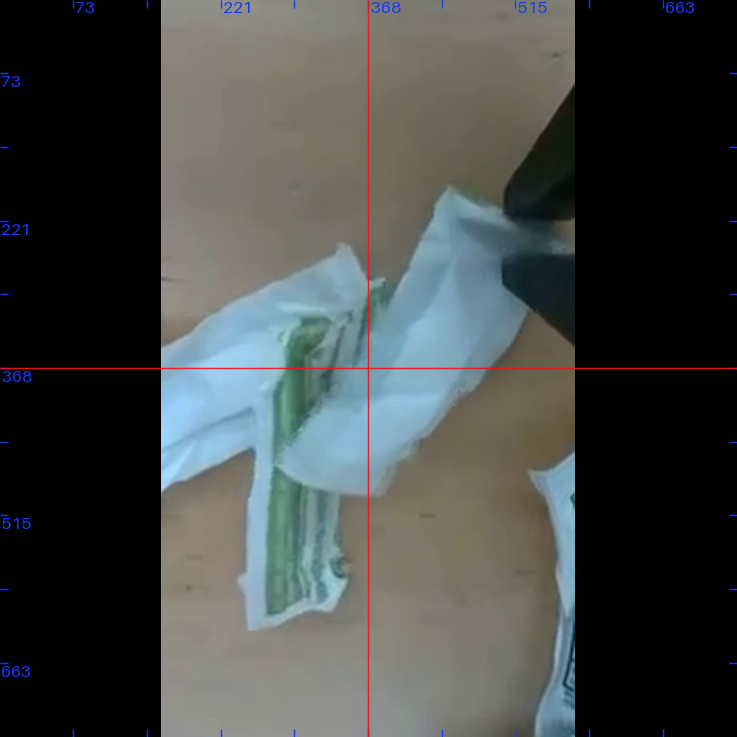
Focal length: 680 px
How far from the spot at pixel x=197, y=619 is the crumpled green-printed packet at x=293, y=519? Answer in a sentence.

I'd say 0.9 inches.

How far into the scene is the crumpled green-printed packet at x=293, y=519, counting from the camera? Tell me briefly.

Estimated at 4.3 inches.

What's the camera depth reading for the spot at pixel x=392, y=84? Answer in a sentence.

Its depth is about 3.9 inches.

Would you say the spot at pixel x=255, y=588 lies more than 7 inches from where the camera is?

No

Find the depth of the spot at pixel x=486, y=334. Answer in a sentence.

The spot at pixel x=486, y=334 sits about 4.0 inches away.

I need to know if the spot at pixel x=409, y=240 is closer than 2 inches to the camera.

No

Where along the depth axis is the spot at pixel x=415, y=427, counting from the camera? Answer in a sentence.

I'd say 4.0 inches.

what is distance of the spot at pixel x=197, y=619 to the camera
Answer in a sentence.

The depth is 4.6 inches.

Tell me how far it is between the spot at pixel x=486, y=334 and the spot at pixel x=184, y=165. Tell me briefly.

Roughly 2.0 inches.

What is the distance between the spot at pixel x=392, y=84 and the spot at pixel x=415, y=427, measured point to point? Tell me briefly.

Approximately 2.1 inches.

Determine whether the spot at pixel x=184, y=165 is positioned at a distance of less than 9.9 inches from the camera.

Yes

